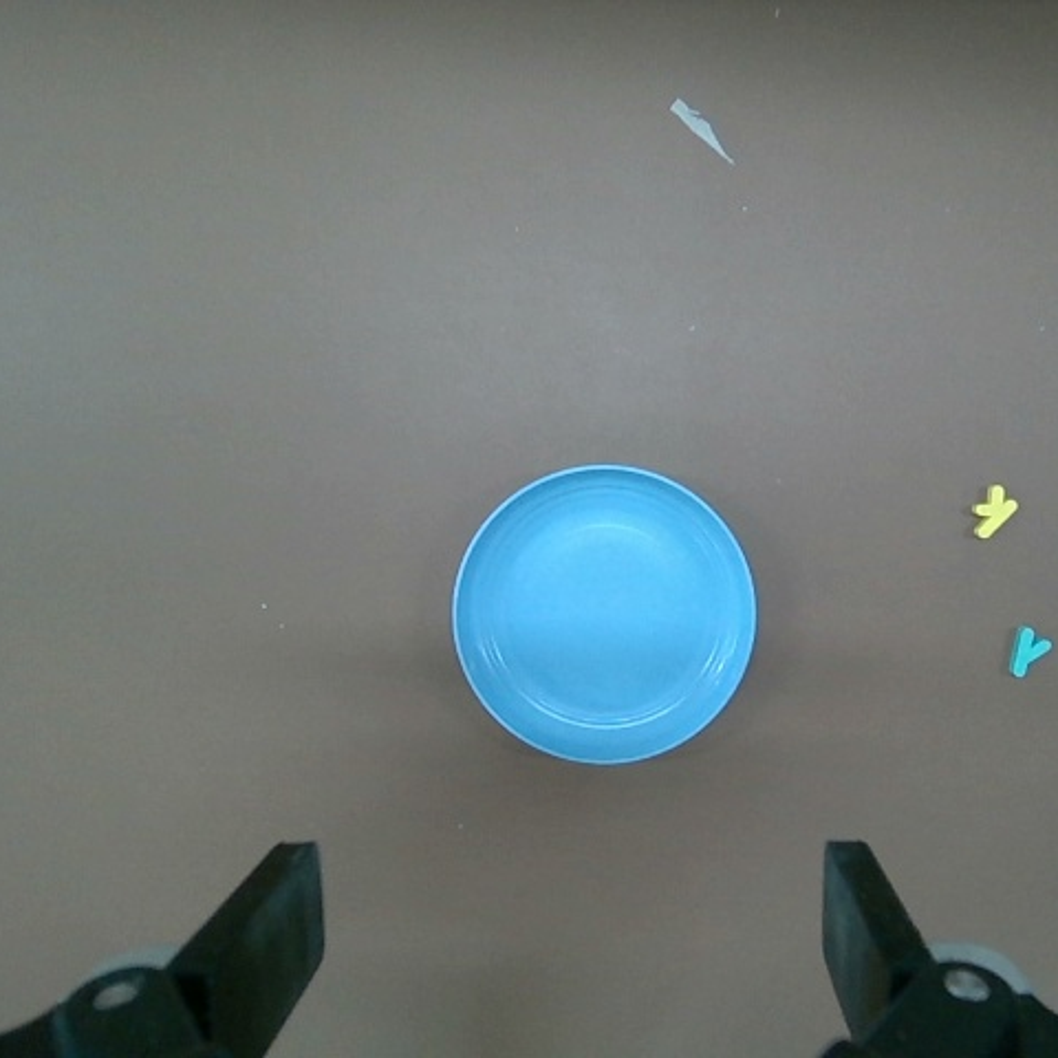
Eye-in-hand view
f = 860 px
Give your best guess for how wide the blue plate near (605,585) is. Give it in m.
Looks like 0.195 m.

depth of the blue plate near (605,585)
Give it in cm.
Its depth is about 57.3 cm.

